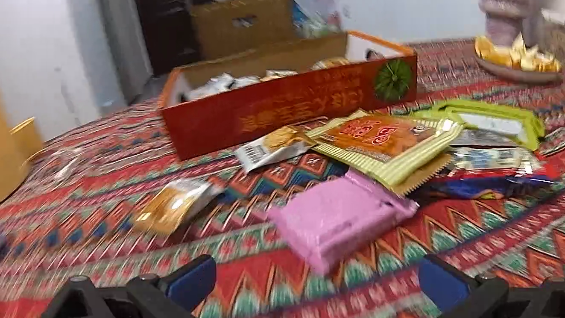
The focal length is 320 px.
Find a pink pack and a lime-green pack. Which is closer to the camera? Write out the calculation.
Pink pack: at (342, 217), depth ~ 21.9 cm
Lime-green pack: at (492, 119), depth ~ 31.4 cm
Depths: 21.9 < 31.4
Closer to the camera: pink pack
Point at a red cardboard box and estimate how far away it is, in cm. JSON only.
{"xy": [287, 108], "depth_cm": 37.0}
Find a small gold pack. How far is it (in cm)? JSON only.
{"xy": [176, 202], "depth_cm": 26.7}
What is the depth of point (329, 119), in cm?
39.2
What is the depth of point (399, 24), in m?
1.326
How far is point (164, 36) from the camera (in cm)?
393.0
